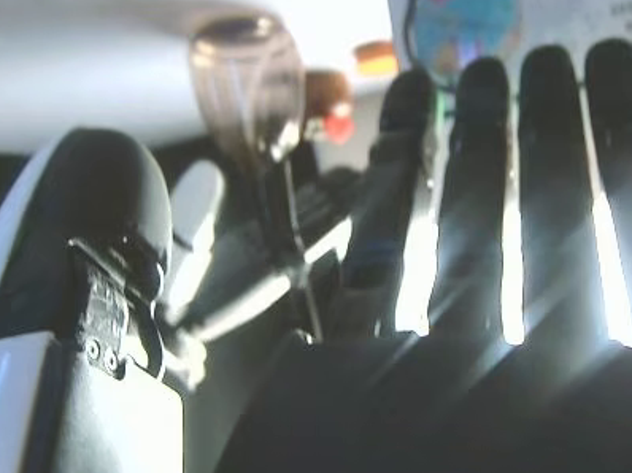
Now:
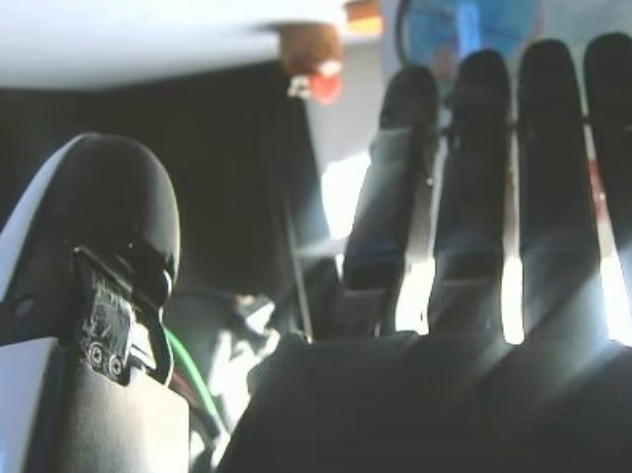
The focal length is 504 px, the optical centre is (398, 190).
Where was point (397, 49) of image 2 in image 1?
[406, 53]
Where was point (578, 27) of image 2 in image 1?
[552, 17]
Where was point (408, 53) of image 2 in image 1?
[416, 54]
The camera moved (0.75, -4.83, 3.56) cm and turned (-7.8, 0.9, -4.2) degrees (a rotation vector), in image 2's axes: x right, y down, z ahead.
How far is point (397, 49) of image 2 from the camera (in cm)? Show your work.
Same point in image 1: (406, 53)
Lens distortion: small
Without the rotation = (406, 53) rotated by (7.8, -0.9, 4.2) degrees = (411, -23)
Disparity in y = -23 - 49 = -72 px
Pixels from centre = -23 - 190 = -213 px
Depth = (focal length * move down - pixels from centre * move ahead) / disparity = (504 * (-4.83) - (-213) * 3.56) / (-72) = (-2434.32 - (-758.28)) / (-72) = -1676.04 / (-72) = 23.3 cm
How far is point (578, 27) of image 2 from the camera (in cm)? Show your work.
Same point in image 1: (552, 17)
Lens distortion: small
Without the rotation = (552, 17) rotated by (7.8, -0.9, 4.2) degrees = (567, -50)
Disparity in y = -50 - 27 = -77 px
Pixels from centre = -50 - 190 = -240 px
Depth = (focal length * move down - pixels from centre * move ahead) / disparity = (504 * (-4.83) - (-240) * 3.56) / (-77) = (-2434.32 - (-854.4)) / (-77) = -1579.92 / (-77) = 20.5 cm
